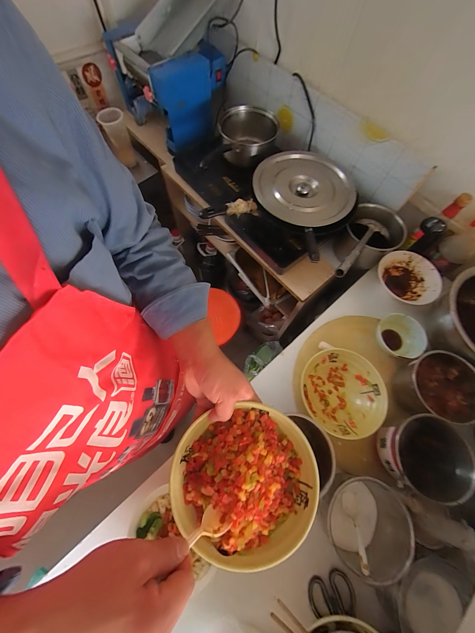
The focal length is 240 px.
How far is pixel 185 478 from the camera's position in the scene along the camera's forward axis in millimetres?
335

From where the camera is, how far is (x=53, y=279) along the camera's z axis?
162 millimetres

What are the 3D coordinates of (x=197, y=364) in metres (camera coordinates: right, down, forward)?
(-0.053, 0.062, 0.315)

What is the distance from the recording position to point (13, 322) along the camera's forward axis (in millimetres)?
162

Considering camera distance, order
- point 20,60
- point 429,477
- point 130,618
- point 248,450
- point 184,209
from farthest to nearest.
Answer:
point 184,209, point 429,477, point 248,450, point 130,618, point 20,60

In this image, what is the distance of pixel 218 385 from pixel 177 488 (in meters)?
0.16

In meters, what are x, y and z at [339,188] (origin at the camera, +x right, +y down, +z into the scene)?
(0.293, -0.368, 0.692)

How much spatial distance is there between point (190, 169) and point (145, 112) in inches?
14.47

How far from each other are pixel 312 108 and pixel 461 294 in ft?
2.17

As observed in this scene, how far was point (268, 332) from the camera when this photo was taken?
3.687ft

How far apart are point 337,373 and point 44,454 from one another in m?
0.57

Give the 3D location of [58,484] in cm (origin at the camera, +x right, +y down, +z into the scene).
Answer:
(-16.1, 15.1, 21.6)

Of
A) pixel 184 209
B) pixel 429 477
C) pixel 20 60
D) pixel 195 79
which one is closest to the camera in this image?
pixel 20 60

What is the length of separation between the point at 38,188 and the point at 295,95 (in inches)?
32.24

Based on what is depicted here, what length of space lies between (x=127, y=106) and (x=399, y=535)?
4.746 feet

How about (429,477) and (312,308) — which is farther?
(312,308)

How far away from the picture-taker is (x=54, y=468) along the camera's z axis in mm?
217

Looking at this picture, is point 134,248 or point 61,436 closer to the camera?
point 61,436

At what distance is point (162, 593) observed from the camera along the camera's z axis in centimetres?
19.9

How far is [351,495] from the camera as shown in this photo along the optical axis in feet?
1.71

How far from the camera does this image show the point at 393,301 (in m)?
0.69

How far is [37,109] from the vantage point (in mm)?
159
